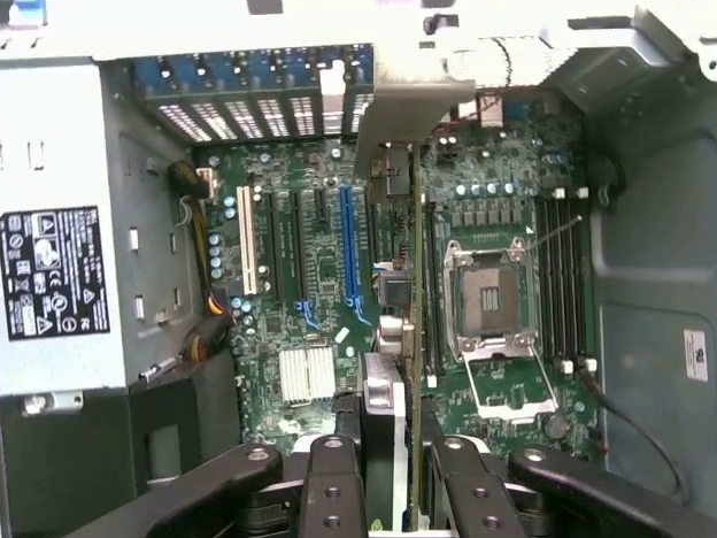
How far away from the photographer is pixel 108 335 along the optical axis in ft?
0.742

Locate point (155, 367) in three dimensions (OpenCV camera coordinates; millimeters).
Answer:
(-118, 57, 262)

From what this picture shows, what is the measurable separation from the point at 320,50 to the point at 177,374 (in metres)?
0.207

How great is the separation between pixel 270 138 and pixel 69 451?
253 mm

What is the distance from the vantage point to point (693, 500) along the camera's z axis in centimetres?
29.0

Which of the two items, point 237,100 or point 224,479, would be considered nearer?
point 224,479

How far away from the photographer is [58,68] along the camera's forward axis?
0.726 feet

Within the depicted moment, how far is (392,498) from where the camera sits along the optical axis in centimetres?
12.0

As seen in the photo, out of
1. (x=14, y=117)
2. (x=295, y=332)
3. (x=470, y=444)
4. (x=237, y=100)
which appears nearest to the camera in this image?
(x=470, y=444)

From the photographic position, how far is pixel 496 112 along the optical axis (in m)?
0.350

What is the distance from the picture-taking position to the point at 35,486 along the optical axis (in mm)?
224

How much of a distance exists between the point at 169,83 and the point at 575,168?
1.049 feet

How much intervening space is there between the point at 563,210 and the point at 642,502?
335mm

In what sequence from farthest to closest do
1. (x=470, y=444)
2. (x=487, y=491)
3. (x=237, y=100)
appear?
1. (x=237, y=100)
2. (x=470, y=444)
3. (x=487, y=491)

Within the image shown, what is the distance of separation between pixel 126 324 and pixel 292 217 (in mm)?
168

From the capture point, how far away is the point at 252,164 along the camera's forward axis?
1.219 feet

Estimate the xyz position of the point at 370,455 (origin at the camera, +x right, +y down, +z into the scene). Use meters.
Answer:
(0.003, 0.050, 0.121)

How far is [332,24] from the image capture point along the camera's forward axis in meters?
0.224

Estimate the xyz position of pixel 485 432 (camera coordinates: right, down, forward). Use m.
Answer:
(0.107, 0.138, 0.378)

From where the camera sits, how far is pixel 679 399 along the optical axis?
0.973 feet

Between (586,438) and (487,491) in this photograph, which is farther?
(586,438)

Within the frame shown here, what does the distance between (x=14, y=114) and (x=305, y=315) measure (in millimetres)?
229

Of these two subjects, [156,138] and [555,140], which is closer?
[156,138]
